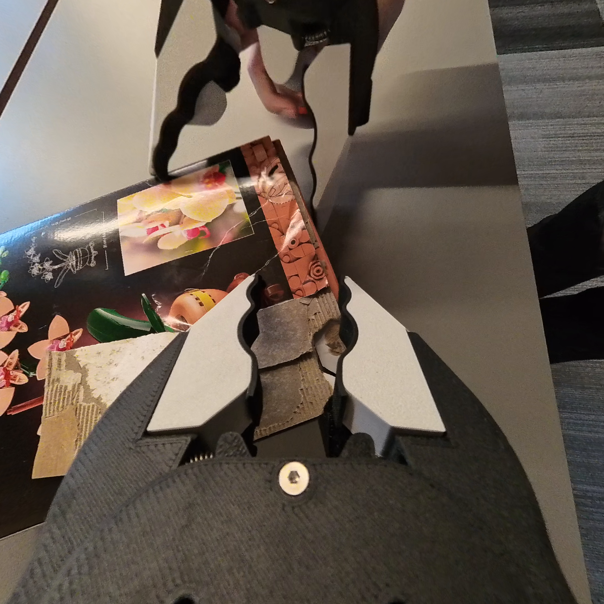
Please determine whether the spot at (131, 111) is closer to the camera than the spot at (573, 555). Write 1 for yes and 0 for no.

0

Please determine whether the spot at (336, 313) is closer to the camera than the spot at (397, 130). Write 1 for yes and 0 for no.

1

Please determine whether the spot at (589, 76) is closer to the camera than the spot at (533, 355). Write 1 for yes and 0 for no.

0

Is the spot at (493, 288) less than 50 cm away from where the picture was taken? Write 1 for yes and 0 for no.

1

how far apart the spot at (131, 111) and the spot at (397, 130)

Approx. 30.1 cm.

